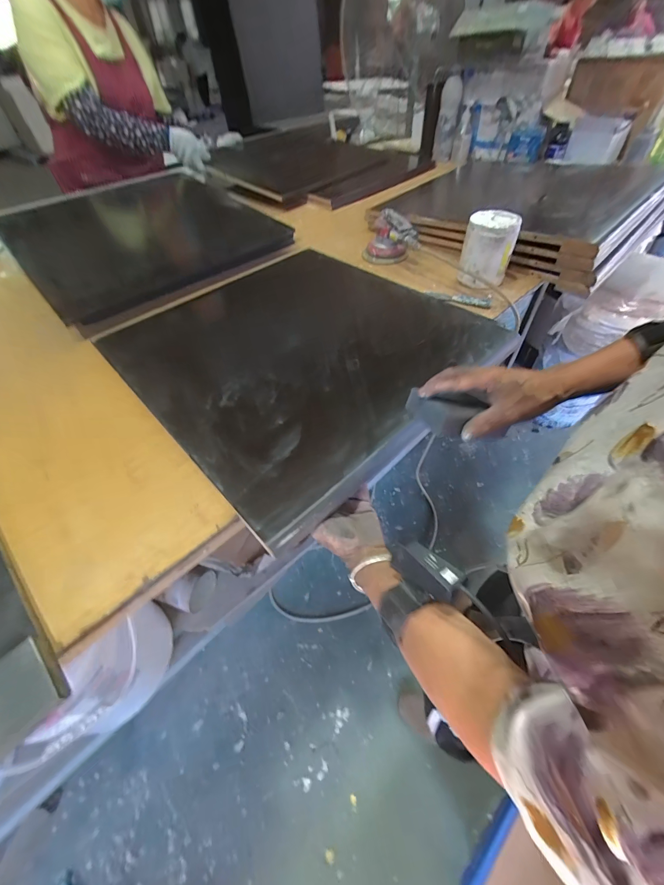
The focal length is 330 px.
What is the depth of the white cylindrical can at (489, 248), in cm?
70.9
